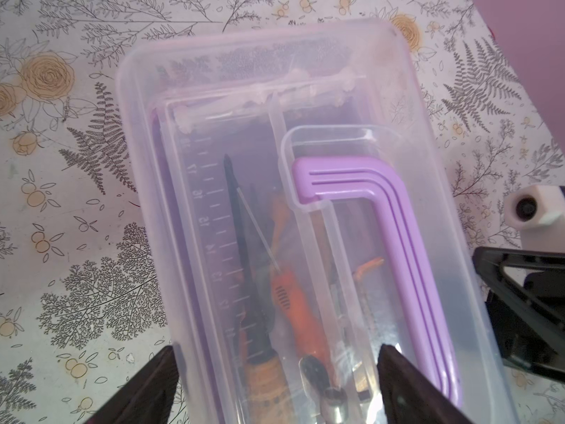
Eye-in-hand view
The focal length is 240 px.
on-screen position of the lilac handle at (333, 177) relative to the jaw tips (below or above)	above
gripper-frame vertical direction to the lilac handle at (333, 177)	up
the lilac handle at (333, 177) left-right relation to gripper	right
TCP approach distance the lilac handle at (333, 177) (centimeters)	4
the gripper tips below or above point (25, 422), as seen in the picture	above
